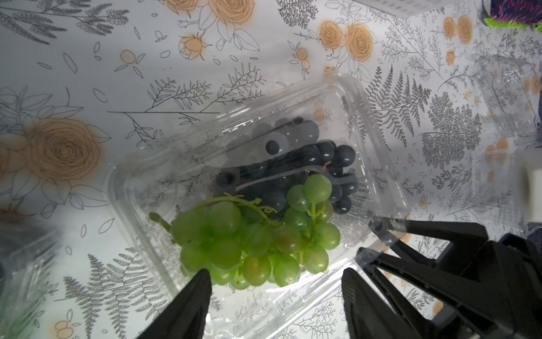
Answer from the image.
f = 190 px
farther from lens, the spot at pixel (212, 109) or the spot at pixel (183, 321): The spot at pixel (212, 109)
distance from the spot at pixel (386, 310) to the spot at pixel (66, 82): 22 centimeters
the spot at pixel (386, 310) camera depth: 7 centimeters
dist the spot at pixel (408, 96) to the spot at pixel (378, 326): 28 centimeters
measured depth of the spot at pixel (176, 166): 16 centimeters
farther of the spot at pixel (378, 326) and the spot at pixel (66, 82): The spot at pixel (66, 82)
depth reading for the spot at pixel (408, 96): 26 centimeters
